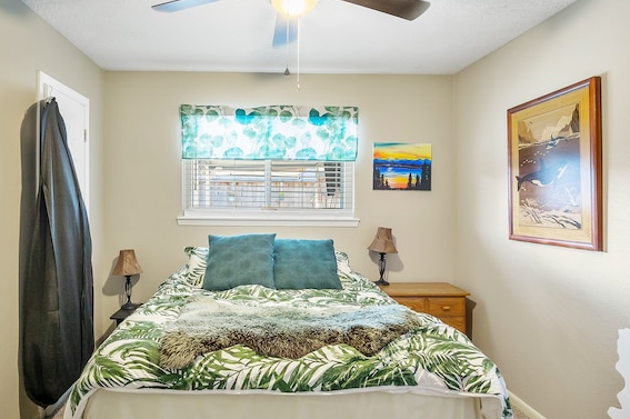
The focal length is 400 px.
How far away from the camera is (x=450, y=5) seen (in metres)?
2.29

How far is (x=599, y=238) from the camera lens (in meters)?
2.05

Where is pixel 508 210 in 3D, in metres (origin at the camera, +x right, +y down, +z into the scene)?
(1.38, 0.01, 2.84)

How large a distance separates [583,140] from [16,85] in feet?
10.3

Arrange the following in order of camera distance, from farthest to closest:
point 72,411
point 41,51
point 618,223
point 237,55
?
point 237,55
point 41,51
point 618,223
point 72,411

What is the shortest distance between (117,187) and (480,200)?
3059 millimetres

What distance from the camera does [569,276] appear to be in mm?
2278

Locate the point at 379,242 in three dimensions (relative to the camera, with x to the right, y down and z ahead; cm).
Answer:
(55, 28, 342)

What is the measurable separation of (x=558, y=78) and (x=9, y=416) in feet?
11.9

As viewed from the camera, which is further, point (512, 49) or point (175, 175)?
point (175, 175)

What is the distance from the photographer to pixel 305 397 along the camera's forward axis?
5.28 ft

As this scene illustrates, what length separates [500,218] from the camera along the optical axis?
2934mm

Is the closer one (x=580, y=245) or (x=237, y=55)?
(x=580, y=245)

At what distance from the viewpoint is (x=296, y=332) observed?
5.82ft

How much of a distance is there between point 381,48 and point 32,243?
260 cm

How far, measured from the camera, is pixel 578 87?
2.17 meters

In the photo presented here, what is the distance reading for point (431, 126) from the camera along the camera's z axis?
3624 millimetres

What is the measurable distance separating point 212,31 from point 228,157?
3.65ft

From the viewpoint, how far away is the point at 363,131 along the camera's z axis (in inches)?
142

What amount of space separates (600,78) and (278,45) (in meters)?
1.76

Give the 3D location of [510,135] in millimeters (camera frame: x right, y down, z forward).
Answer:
(1362, -518, 2760)

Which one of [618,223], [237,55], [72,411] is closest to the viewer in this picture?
[72,411]
